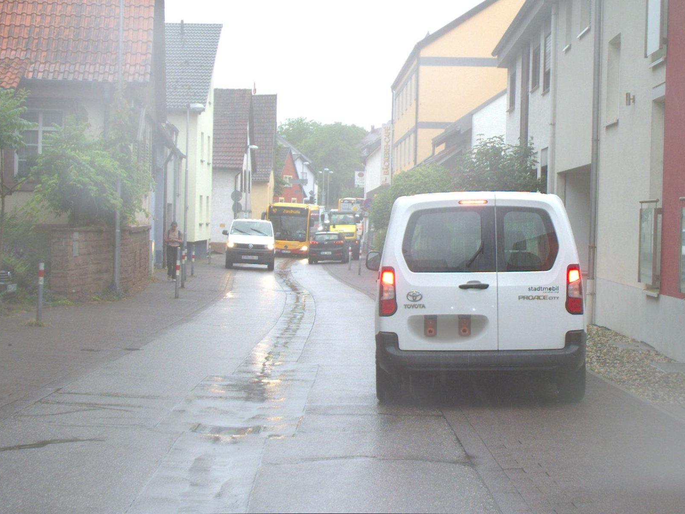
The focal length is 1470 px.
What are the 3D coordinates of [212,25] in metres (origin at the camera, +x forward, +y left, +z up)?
(70.00, 6.22, 10.97)

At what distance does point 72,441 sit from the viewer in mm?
9959

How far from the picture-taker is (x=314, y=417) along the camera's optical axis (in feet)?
38.5

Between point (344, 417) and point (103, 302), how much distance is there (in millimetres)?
15250

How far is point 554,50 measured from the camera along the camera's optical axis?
105 ft

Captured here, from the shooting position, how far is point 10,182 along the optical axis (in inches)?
1091

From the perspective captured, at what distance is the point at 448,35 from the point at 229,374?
50.0m

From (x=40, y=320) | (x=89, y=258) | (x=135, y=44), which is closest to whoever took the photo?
(x=40, y=320)

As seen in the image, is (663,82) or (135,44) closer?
(663,82)

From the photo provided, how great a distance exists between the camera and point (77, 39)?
29.6 meters

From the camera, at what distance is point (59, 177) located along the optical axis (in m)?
26.9

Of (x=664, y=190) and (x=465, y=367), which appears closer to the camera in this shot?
(x=465, y=367)

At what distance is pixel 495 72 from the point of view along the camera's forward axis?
63.5 meters

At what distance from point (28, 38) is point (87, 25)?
122 cm

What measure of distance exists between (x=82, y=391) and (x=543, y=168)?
749 inches

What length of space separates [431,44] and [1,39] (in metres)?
36.1

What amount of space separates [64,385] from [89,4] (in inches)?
719

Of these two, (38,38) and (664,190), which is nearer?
(664,190)

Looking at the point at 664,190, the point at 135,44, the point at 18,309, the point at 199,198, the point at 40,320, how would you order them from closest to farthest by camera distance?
the point at 664,190, the point at 40,320, the point at 18,309, the point at 135,44, the point at 199,198

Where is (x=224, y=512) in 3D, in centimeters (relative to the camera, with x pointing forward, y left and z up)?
(780, 63, -135)

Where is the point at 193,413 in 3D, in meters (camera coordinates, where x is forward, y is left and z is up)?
(11.85, 1.21, -1.26)

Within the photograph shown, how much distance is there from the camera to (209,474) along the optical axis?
9.01m

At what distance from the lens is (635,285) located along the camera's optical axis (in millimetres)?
20743
